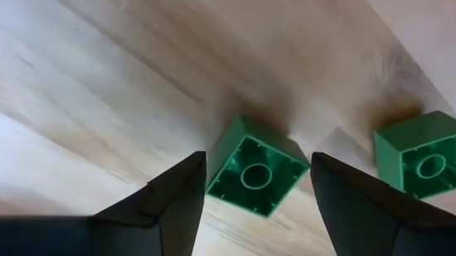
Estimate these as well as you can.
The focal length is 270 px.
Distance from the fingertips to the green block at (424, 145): 73 mm.
